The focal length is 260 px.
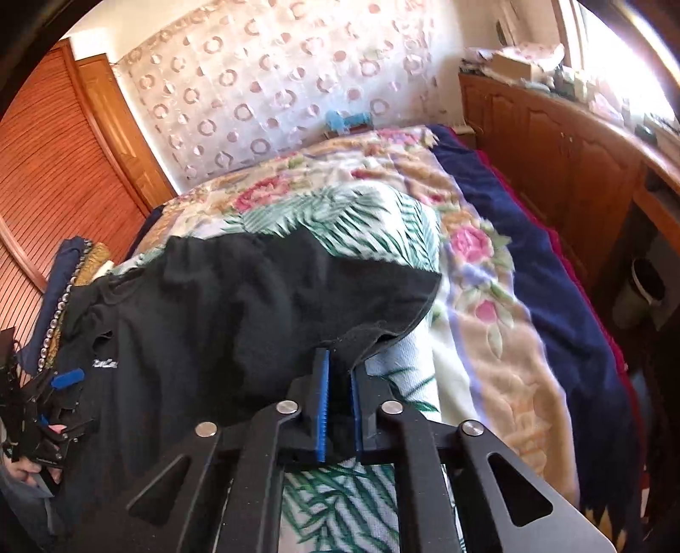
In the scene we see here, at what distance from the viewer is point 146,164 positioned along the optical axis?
1532 mm

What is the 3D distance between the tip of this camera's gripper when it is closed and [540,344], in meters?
0.41

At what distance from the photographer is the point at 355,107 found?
146.3 cm

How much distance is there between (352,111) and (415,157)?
979 millimetres

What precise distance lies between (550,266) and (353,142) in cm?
92.6

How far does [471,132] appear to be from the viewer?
4.533ft

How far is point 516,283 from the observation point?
43.3 cm

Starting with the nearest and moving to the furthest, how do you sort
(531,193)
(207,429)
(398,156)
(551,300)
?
1. (207,429)
2. (551,300)
3. (398,156)
4. (531,193)

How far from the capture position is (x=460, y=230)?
21.36 inches

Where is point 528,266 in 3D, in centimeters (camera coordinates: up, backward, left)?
(4.9, -43.8, -39.0)

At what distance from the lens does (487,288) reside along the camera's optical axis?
0.45 metres

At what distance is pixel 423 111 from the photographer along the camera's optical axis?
143.4cm

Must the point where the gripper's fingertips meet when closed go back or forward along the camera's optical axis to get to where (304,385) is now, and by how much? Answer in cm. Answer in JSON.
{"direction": "back", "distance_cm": 4.0}

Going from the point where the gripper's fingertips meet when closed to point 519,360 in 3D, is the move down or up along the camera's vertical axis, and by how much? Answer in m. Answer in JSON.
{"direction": "down", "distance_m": 0.074}

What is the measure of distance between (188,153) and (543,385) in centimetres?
235.3

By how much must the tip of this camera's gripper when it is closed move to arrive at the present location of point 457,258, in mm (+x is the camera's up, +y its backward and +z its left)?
(103, -369, -242)

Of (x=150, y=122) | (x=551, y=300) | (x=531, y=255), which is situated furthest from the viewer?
(x=150, y=122)

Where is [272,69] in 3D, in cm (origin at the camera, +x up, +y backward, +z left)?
(144.2, -122.9, 42.7)

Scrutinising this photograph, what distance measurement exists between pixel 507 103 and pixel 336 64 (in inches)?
41.70

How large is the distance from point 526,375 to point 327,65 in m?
1.86

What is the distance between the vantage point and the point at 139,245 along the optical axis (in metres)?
0.94

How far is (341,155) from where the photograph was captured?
988mm

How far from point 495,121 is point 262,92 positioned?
4.923 ft

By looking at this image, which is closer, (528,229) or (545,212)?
(528,229)

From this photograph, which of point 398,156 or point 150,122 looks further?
point 150,122

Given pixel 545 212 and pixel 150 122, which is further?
pixel 150 122

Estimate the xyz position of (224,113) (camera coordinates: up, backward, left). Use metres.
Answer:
(1.257, -1.436, 0.809)
